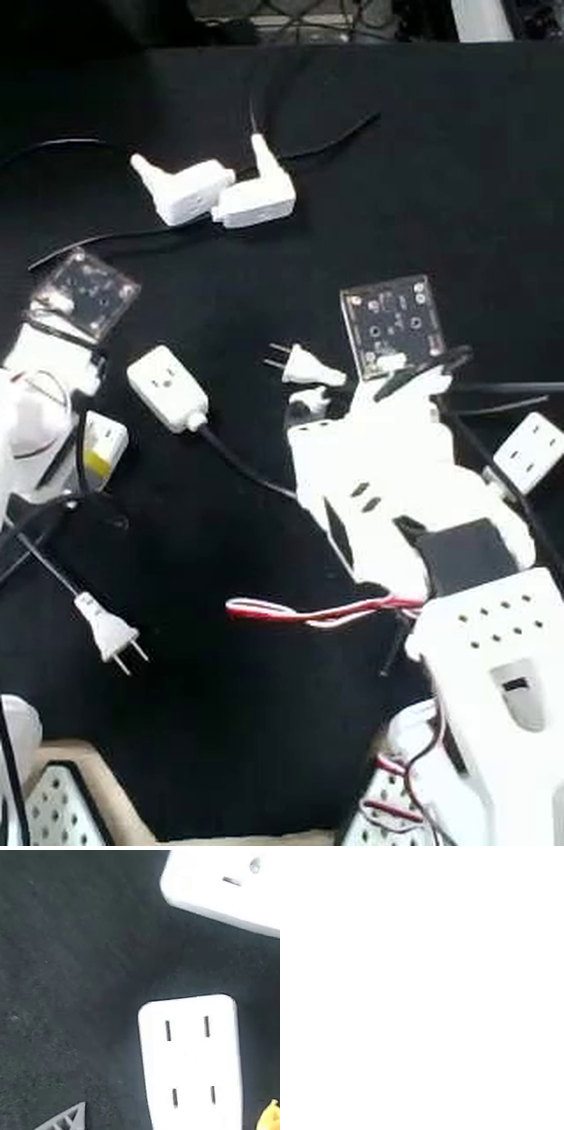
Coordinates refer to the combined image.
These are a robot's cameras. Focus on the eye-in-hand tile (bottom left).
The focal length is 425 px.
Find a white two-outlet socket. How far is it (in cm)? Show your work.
Position in the image: (189, 1073)
Edge pixels: (145, 1086), (241, 1076)
Size in the image = √((241 - 145)² + (1086 - 1076)²) = 97 px
Real size ≈ 2.8 cm
Depth = focal length · real size / size in the image = 425 · 2.8 / 97 = 12.3 cm
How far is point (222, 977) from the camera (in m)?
0.146
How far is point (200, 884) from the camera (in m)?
0.126
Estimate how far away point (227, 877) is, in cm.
12.4
